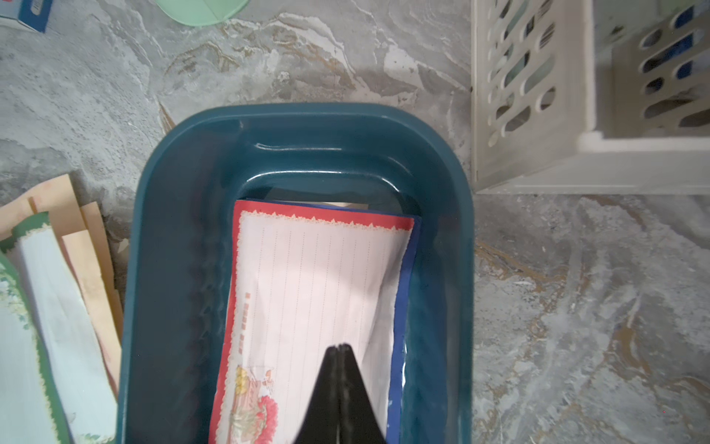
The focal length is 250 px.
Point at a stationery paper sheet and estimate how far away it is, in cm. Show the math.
Location: (319, 259)
Opposite edges: (227, 321), (393, 339)
Size in pixels = sqrt((393 - 227)^2 + (339 - 321)^2) = 167 px
True size ≈ 11.1 cm
Depth = focal length * true size / size in pixels = 250 * 11.1 / 167 = 16.6 cm
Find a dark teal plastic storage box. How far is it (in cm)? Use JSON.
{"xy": [297, 151], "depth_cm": 16.4}
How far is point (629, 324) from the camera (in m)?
0.155
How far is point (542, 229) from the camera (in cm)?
16.3
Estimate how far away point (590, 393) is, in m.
0.156
